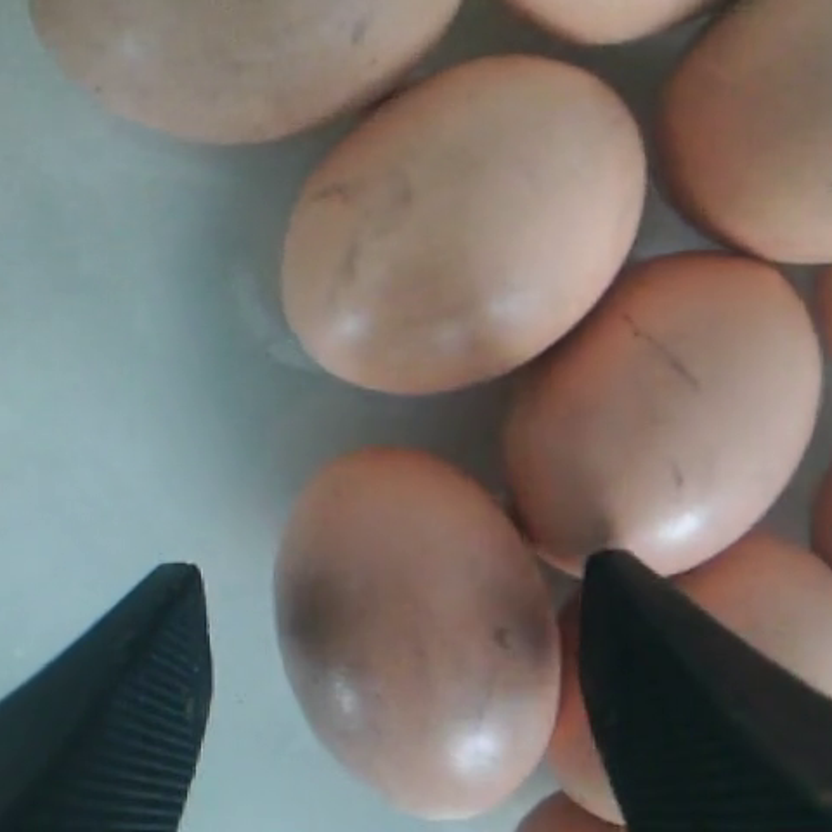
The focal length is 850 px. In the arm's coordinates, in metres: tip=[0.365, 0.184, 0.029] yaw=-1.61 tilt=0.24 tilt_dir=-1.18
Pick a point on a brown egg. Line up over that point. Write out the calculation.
Brown egg: pixel (460, 233)
Where the gripper would land: (392, 622)
Gap right in the image ≈ 0.007 m
Gap up in the image ≈ 0.054 m
Image right, in the arm's axes = (cos(yaw), sin(yaw)) = (cos(-1.61), sin(-1.61)) = (-0.039, -0.999)
Image up, in the arm's axes = (-sin(yaw), cos(yaw)) = (0.999, -0.039)
Move = gap right × image right + gap up × image up = 0.007 × (-0.039, -0.999) + 0.054 × (0.999, -0.039) = (0.054, -0.009) m
Target = tip + move = (0.365, 0.184) + (0.054, -0.009) = (0.419, 0.175) m
Length of the move = √(0.054² + (-0.009)²) = 0.055 m
Lined up to begin with (within 0.02 m)? 0.055 ≥ 0.02, so no
